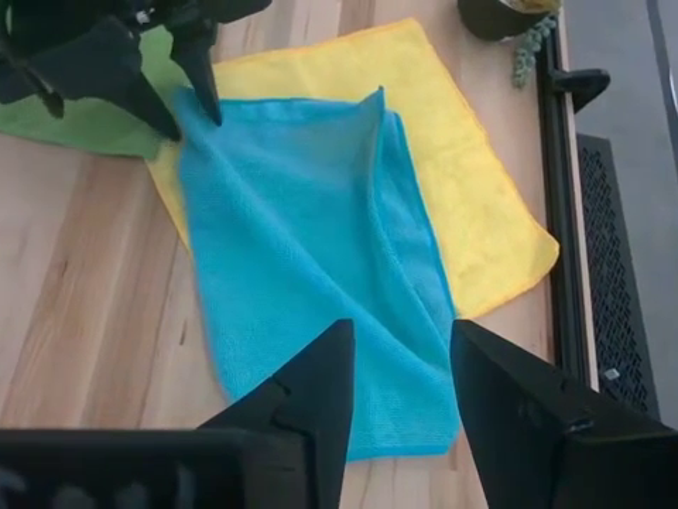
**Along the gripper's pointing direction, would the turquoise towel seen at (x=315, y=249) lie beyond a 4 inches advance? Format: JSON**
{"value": true}

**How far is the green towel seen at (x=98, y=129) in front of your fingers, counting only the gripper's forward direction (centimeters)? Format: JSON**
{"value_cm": 25}

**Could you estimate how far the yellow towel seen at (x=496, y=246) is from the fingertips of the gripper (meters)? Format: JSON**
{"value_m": 0.33}

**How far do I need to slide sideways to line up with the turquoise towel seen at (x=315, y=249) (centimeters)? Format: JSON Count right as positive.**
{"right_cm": -5}

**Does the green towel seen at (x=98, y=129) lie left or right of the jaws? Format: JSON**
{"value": "left"}

